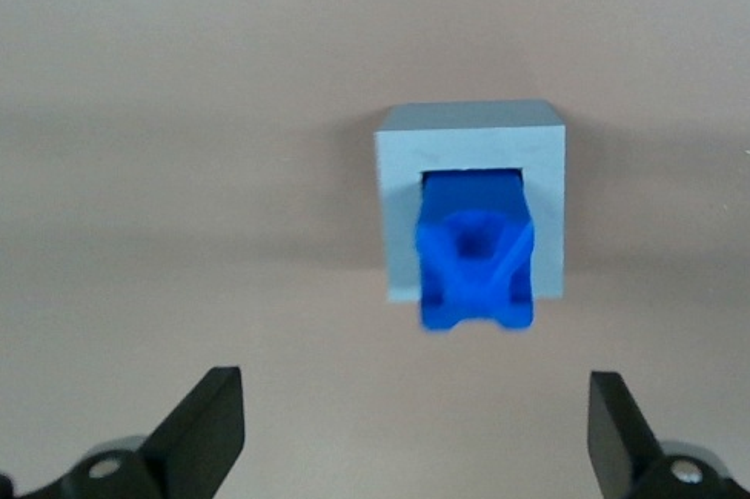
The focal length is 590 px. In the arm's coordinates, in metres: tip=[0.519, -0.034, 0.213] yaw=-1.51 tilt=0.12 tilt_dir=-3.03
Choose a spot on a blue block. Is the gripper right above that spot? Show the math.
Blue block: pixel (475, 231)
Going straight down, the gripper lands at: (437, 258)
Offset right in the picture ≈ 0.015 m
Offset up in the picture ≈ 0.006 m
Picture right, in the arm's axes = (cos(yaw), sin(yaw)) = (cos(-1.51), sin(-1.51)) = (0.061, -0.998)
Picture up, in the arm's axes = (-sin(yaw), cos(yaw)) = (0.998, 0.061)
Move = offset right * picture right + offset up * picture up = 0.015 * (0.061, -0.998) + 0.006 * (0.998, 0.061) = (0.007, -0.015) m
Target = tip + move = (0.519, -0.034) + (0.007, -0.015) = (0.526, -0.049) m
Distance to move = sqrt(0.007^2 + (-0.015)^2) = 0.017 m
Lined up (within 0.02 m)? 0.017 < 0.02, so yes
